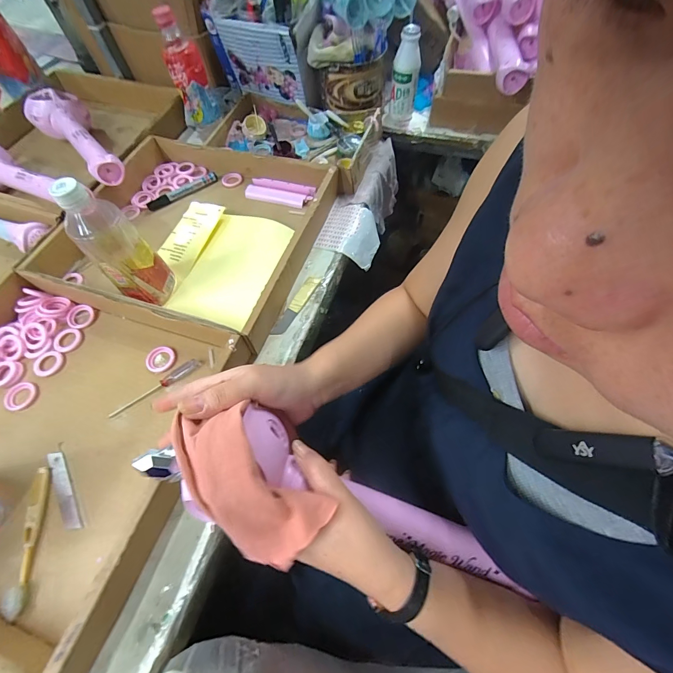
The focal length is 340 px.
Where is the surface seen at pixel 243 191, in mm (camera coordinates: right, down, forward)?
(-174, -272, 637)

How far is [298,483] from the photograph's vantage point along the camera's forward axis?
10.67 inches

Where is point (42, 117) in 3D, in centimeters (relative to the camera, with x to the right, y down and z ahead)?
(-56.3, -41.9, 65.0)

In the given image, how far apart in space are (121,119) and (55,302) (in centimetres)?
48.5

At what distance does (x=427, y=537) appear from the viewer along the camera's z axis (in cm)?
29.5

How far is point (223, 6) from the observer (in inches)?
23.24

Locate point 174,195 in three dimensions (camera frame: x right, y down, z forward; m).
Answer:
(-0.292, -0.256, 0.615)

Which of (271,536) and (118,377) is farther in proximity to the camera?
(118,377)

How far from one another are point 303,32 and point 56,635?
2.885 ft

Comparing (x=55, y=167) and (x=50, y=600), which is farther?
(x=55, y=167)

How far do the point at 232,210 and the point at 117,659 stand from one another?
0.59m

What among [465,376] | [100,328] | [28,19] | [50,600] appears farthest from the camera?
[28,19]

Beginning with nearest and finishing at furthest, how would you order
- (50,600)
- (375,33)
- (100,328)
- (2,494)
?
1. (50,600)
2. (2,494)
3. (100,328)
4. (375,33)

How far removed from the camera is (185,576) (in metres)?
0.35

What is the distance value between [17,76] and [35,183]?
0.39 meters

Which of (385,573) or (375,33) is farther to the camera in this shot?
(375,33)

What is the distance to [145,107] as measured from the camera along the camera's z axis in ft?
2.52

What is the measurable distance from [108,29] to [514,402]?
37.22 inches

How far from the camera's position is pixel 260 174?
2.036 feet

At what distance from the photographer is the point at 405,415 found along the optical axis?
17.36 inches

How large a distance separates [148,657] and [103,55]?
1.00 m

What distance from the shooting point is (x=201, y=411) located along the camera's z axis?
0.26 m

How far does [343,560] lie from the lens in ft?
0.82
